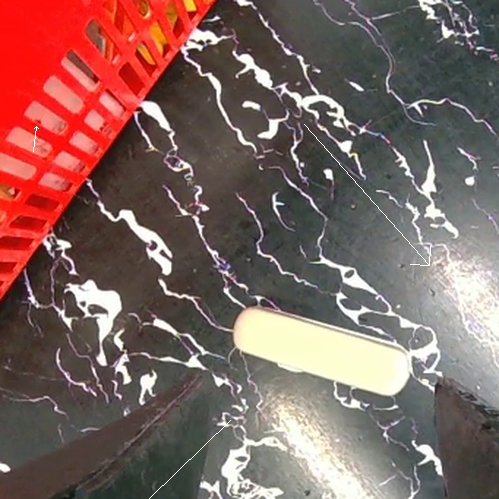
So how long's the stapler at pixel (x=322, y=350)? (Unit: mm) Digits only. 105
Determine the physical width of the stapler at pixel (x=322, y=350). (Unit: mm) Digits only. 30
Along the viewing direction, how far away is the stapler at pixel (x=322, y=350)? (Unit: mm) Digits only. 322
